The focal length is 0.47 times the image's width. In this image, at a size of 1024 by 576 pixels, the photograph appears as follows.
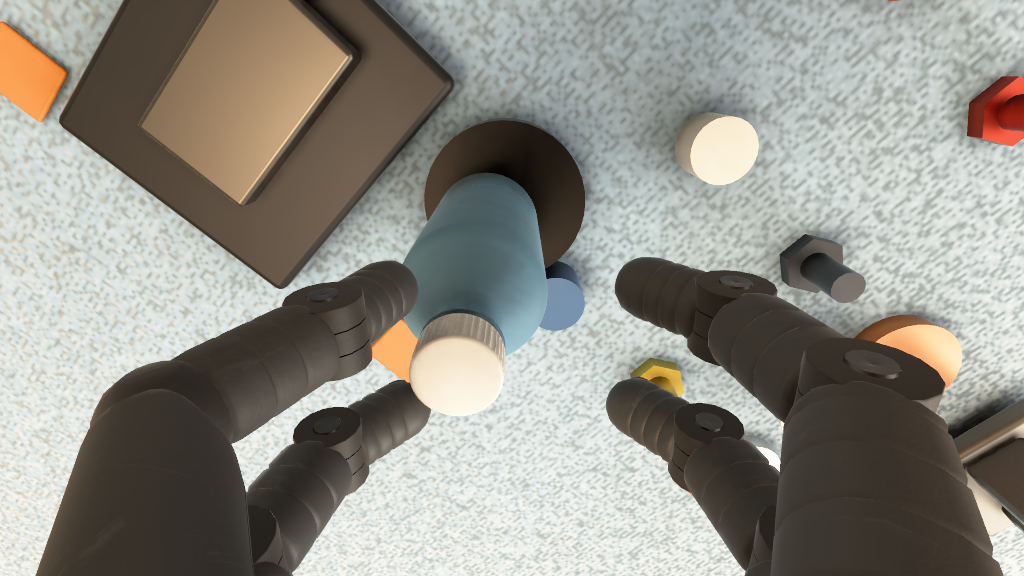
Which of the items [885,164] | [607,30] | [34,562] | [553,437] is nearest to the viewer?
[607,30]

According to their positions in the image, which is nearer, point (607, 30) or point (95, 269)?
point (607, 30)

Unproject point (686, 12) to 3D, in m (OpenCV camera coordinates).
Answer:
(0.089, -0.140, 0.252)

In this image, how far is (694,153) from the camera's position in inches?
9.92

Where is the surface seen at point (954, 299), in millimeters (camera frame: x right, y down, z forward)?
(279, 7, 312)

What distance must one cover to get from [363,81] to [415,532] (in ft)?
1.11

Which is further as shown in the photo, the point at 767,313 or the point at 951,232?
the point at 951,232

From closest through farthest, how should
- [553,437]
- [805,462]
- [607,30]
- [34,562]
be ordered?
1. [805,462]
2. [607,30]
3. [553,437]
4. [34,562]

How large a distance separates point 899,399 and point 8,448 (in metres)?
0.54

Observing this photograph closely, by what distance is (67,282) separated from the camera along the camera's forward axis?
12.50 inches

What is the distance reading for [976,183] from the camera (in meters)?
0.28

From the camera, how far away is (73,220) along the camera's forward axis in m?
0.30

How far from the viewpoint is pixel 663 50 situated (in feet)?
0.85

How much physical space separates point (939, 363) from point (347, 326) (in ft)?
1.23

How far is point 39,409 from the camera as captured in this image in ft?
1.18

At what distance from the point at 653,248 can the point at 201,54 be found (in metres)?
0.26

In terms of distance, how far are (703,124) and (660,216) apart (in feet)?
0.20

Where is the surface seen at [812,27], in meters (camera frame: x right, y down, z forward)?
(0.154, -0.134, 0.253)

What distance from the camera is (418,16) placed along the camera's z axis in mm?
254

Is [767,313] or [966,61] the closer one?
[767,313]

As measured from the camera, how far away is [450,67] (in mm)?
264

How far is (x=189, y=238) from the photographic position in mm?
304

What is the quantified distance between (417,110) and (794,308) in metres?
0.21
